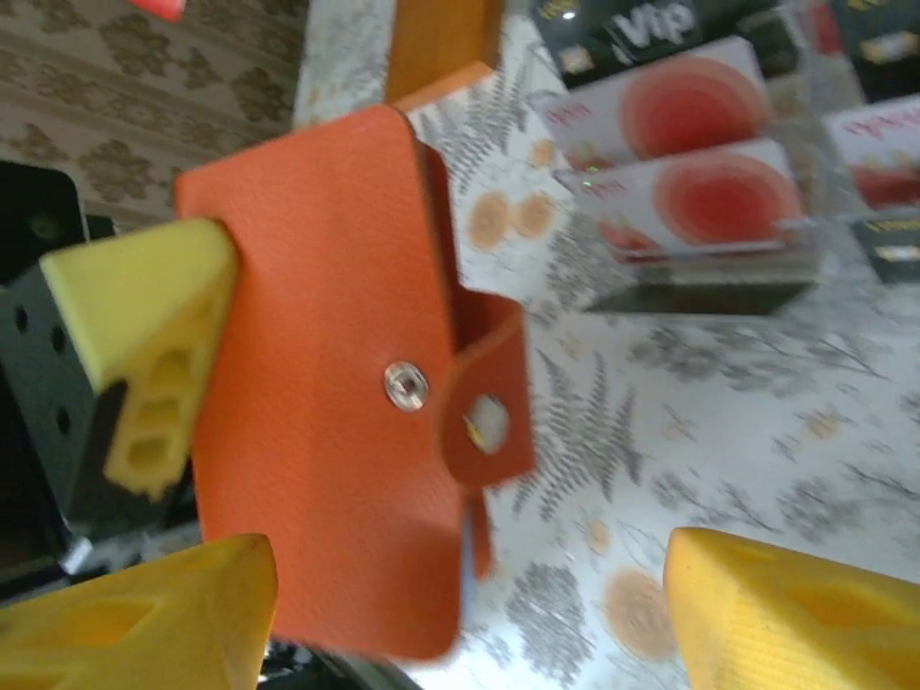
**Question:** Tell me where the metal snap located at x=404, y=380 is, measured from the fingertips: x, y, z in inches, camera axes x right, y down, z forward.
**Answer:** (-0.5, -1.1, 0.3)

